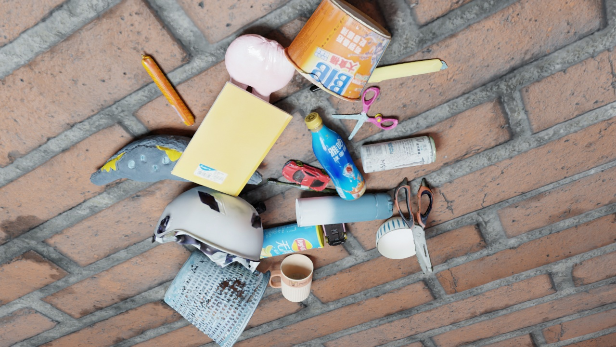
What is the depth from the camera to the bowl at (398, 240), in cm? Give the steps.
Edge pixels: (396, 216), (396, 259)
Physical size across the line of sight ≈ 10.4 cm
Size in pixels = 259 - 216 = 43 px
Focal length ≈ 440 px
Depth = focal length · physical size / size in pixels = 440 · 10.4 / 43 = 106.4 cm
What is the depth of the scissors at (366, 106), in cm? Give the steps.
Edge pixels: (334, 118), (377, 87)
Physical size across the line of sight ≈ 10.5 cm
Size in pixels = √((377 - 334)² + (118 - 87)²) = 53 px
Depth = focal length · physical size / size in pixels = 440 · 10.5 / 53 = 87.2 cm
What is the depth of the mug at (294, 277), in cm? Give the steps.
Edge pixels: (292, 253), (293, 302)
Physical size across the line of sight ≈ 12.7 cm
Size in pixels = √((293 - 292)² + (302 - 253)²) = 49 px
Depth = focal length · physical size / size in pixels = 440 · 12.7 / 49 = 114.0 cm
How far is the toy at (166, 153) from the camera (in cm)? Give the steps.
Edge pixels: (89, 177), (262, 177)
Physical size across the line of sight ≈ 34.4 cm
Size in pixels = 262 - 89 = 173 px
Depth = focal length · physical size / size in pixels = 440 · 34.4 / 173 = 87.5 cm
